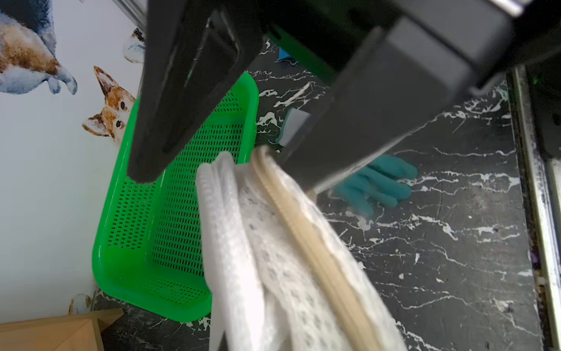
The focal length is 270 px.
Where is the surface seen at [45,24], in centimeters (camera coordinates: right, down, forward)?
(-45.1, -27.1, 47.1)

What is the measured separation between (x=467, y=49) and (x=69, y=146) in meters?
0.647

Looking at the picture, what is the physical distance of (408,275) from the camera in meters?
0.382

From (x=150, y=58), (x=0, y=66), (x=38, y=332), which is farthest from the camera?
(x=0, y=66)

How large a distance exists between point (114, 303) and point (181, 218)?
0.215 m

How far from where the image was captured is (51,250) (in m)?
0.456

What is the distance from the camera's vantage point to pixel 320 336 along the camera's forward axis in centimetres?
7.7

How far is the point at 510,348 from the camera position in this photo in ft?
1.099

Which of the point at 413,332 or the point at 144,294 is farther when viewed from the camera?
the point at 144,294

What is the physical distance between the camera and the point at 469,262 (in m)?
0.370

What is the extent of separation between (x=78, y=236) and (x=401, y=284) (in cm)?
60.0

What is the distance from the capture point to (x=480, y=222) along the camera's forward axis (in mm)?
382

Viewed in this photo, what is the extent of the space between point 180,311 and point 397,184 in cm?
35.2

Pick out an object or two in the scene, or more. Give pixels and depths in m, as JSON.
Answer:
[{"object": "laundry bag", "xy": [306, 309], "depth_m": 0.080}]

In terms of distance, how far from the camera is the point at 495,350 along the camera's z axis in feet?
1.105

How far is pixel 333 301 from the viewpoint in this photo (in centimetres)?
8.1

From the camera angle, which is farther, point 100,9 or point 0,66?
point 100,9

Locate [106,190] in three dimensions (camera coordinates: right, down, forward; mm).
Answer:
(-410, 32, 577)
